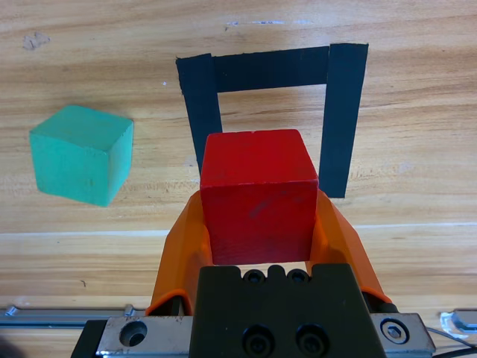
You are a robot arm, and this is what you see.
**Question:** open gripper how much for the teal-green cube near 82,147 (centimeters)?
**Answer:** Roughly 5.8 centimeters.

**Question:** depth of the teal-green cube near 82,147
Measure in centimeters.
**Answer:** Roughly 15.0 centimeters.

